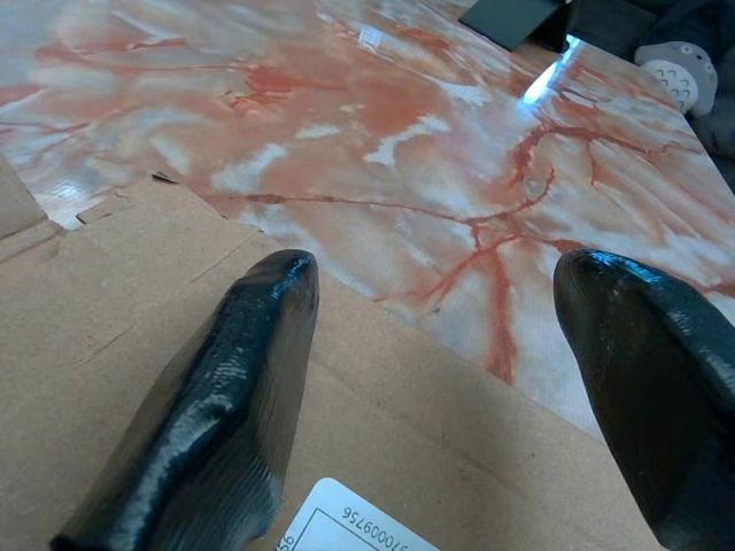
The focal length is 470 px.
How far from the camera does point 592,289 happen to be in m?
0.08

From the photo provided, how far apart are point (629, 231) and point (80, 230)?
0.23 metres

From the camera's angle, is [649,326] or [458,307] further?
[458,307]

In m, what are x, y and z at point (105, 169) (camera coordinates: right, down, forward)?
(-0.081, -0.031, 0.145)

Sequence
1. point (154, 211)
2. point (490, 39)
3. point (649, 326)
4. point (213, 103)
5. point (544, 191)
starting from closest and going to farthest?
point (649, 326) → point (154, 211) → point (213, 103) → point (544, 191) → point (490, 39)

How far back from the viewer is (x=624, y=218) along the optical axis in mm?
239

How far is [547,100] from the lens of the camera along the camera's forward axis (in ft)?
1.14

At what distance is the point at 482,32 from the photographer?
0.43 m

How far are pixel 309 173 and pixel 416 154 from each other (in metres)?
0.06

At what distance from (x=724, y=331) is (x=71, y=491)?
10.5 cm

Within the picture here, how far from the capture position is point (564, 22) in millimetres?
460

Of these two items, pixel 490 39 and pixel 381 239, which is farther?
pixel 490 39

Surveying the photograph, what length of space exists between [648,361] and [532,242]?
0.13 m

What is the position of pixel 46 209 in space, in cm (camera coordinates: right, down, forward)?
(-8.6, -1.6, 12.6)

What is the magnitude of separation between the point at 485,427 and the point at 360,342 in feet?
0.12

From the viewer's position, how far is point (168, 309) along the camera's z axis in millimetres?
113

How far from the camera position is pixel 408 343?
0.424 ft

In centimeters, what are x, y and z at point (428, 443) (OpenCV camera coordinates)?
(1.5, 4.0, 10.8)

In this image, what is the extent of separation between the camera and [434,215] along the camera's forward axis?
18.4cm

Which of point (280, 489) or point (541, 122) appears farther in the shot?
point (541, 122)

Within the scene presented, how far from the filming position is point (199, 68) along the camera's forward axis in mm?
212

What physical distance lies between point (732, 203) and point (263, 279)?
35.4 cm

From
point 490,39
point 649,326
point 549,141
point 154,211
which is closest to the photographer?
point 649,326
